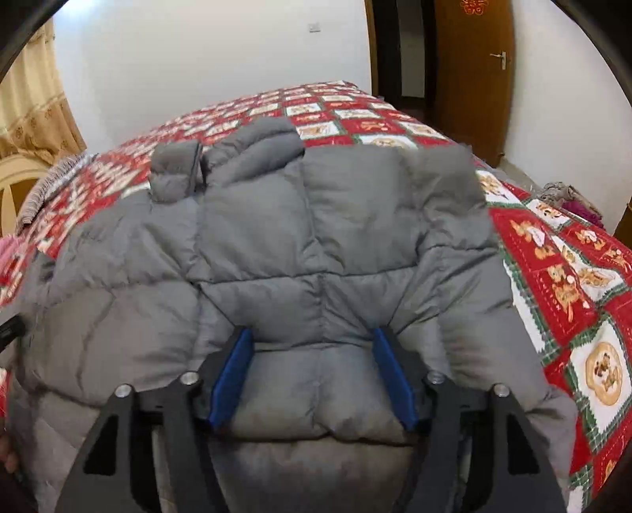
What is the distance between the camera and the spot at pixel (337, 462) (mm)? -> around 66mm
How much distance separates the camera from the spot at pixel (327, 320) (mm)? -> around 108mm
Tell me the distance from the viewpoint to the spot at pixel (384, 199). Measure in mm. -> around 139mm
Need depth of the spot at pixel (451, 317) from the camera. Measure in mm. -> around 95mm
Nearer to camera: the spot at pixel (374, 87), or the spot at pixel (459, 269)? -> the spot at pixel (459, 269)
